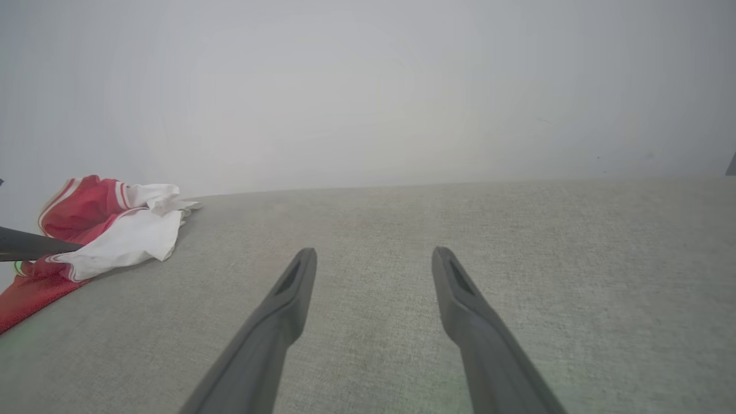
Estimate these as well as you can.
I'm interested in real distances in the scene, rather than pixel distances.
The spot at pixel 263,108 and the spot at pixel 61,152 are 70.5 centimeters apart.
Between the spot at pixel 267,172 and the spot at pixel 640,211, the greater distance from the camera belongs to the spot at pixel 267,172.
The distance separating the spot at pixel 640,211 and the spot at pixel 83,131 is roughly 111.3 centimeters.
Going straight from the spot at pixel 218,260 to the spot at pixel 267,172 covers 34.6 centimeters.
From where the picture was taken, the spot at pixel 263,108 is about 54.5 centimeters away.
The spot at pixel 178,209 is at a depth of 39.6 centimeters.
